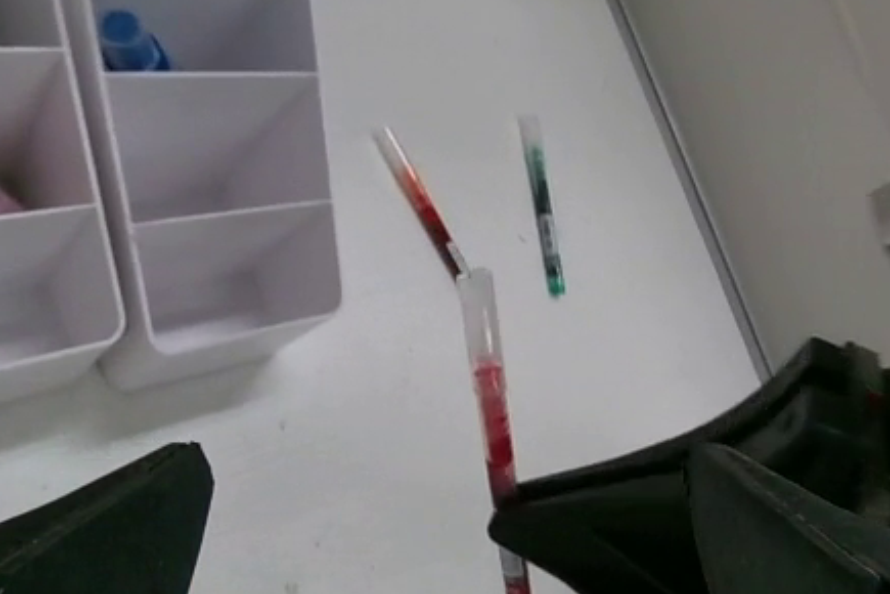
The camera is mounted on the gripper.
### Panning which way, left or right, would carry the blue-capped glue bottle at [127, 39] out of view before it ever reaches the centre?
Right

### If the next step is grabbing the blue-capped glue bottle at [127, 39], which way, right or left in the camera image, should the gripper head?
Left

